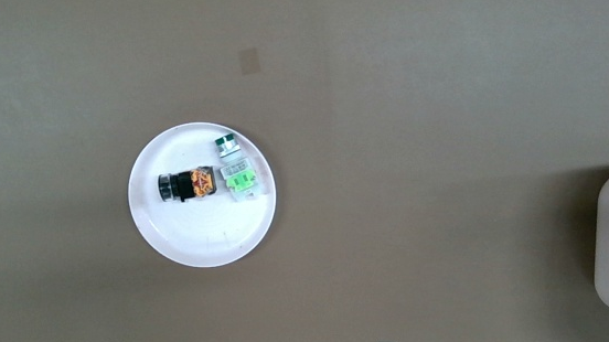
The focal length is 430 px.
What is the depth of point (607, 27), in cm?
51.9
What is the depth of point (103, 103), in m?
0.533
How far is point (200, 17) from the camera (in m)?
0.515
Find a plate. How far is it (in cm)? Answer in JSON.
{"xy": [212, 231], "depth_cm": 56.0}
